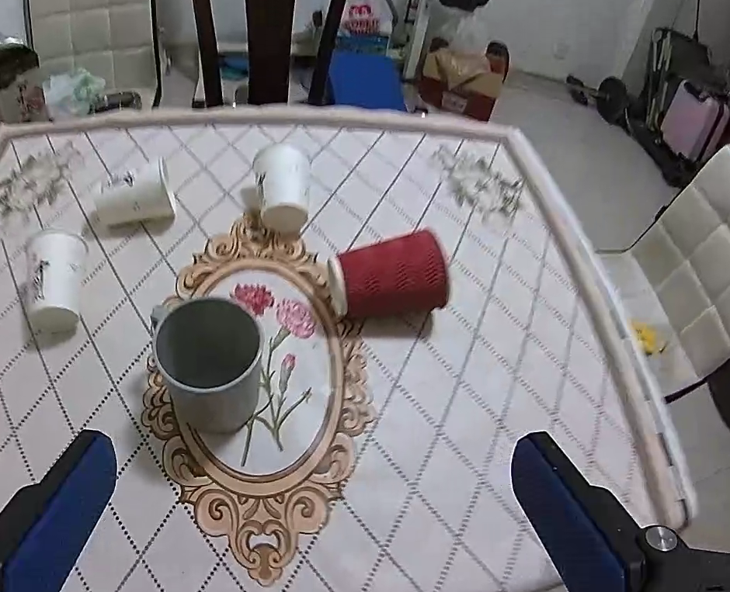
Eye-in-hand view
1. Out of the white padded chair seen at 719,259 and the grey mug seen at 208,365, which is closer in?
grey mug
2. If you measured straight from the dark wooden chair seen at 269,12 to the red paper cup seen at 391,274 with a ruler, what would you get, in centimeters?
100.3
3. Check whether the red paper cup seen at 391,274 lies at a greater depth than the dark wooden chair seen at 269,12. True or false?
False
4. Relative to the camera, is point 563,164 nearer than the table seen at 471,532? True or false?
False
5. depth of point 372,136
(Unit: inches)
27.9
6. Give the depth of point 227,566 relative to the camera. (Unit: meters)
0.333
